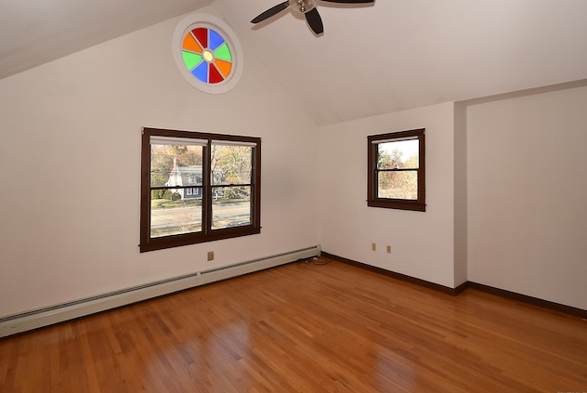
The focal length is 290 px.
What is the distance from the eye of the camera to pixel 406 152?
13.5 ft

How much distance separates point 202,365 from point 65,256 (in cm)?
187

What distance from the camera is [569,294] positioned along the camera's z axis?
3.07 meters

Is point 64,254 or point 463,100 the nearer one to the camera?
point 64,254

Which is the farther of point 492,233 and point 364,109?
point 364,109

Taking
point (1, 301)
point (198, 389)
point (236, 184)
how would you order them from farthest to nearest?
1. point (236, 184)
2. point (1, 301)
3. point (198, 389)

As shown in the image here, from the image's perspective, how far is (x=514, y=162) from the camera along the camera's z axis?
342cm

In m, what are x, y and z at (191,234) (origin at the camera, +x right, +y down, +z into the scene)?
(-1.34, 0.50, 3.85)

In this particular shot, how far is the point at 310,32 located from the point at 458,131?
219 cm

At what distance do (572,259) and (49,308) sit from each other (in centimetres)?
534

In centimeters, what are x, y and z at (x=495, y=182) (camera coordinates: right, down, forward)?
(248, -17, 358)

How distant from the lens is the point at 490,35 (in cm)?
267

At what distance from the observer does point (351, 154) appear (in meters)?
4.79

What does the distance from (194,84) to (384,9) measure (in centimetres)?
238

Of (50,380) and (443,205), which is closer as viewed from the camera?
(50,380)

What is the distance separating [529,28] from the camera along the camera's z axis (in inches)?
97.6

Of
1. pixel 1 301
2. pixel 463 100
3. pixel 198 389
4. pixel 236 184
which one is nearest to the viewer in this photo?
pixel 198 389

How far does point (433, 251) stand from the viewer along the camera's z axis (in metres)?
3.78

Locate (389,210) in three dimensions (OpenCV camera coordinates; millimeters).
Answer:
(1410, 205, 4281)

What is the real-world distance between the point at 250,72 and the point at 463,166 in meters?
3.23

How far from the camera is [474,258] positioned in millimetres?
3799

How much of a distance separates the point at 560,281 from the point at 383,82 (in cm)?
300

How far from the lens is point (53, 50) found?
8.36 ft
